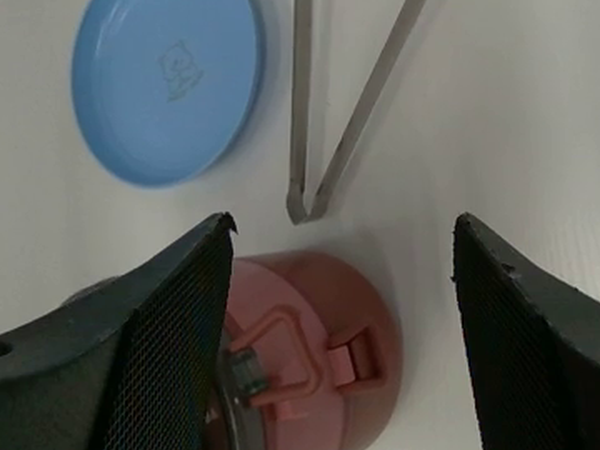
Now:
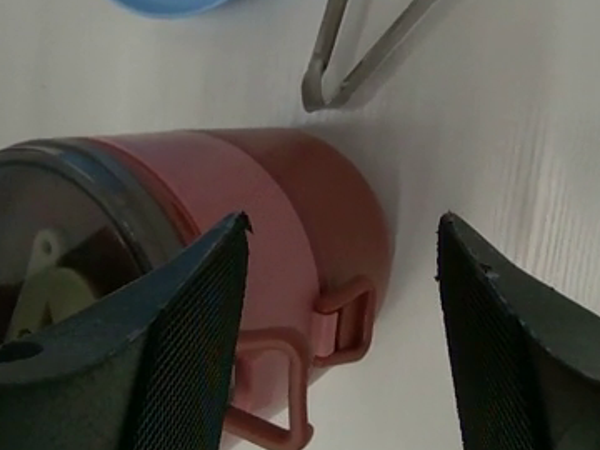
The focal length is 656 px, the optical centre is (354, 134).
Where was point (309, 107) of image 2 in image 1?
[296, 221]
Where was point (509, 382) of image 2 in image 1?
on the gripper
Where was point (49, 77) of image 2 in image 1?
[86, 263]
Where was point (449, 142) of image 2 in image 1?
[408, 218]
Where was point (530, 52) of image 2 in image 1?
[447, 132]
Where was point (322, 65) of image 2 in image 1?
[300, 188]
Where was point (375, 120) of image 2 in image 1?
[349, 218]
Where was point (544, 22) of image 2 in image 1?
[450, 107]
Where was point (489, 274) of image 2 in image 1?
on the gripper
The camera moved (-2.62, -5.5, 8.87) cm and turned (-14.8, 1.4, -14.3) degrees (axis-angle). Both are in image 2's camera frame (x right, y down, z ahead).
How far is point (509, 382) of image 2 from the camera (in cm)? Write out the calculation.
Match in image 1: it moves with the camera, so can't triangulate
Estimated depth ≈ 8.3 cm
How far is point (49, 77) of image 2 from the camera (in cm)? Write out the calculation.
Match in image 1: (86, 263)
Lens distortion: small
With the camera's turn undone = (86, 263) rotated by (14.8, -1.4, 14.3) degrees = (66, 22)
Shift in y = 22 − 77 = -55 px
Pixels from centre = 22 − 134 = -112 px
Depth = (focal length × move down − pixels from centre × move ahead) ÷ shift = (656 × (-5.5) − (-112) × 8.87) ÷ (-55) = (-3608 − (-993.44)) ÷ (-55) = -2614.56 ÷ (-55) = 47.5 cm
